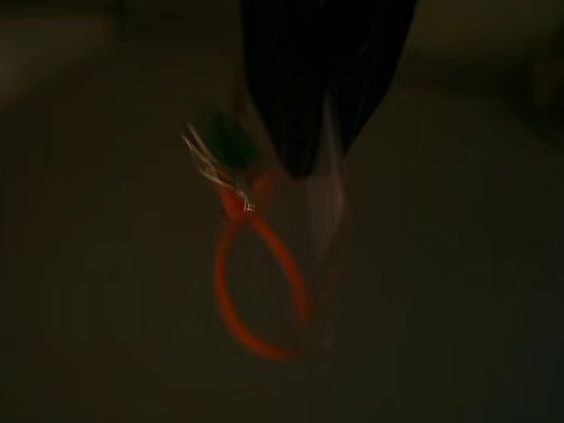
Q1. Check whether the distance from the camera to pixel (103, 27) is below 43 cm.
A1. No.

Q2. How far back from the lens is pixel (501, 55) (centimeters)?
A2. Maybe 90.9 cm.

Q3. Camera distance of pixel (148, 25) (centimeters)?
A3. Somewhere near 88.1 cm.

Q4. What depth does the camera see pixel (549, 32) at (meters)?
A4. Close to 0.889 m.

